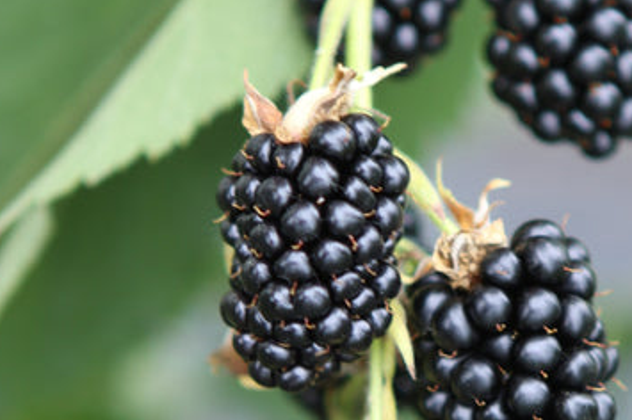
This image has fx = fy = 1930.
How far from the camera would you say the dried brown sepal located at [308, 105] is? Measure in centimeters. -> 20.1 centimetres
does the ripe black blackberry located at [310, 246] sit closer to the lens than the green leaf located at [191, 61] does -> Yes
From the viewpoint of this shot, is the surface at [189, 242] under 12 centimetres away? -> No
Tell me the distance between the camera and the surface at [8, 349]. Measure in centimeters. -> 27.8 centimetres
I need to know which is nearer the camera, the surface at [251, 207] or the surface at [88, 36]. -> The surface at [251, 207]
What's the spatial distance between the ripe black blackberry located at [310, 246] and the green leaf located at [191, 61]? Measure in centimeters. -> 4.1 centimetres
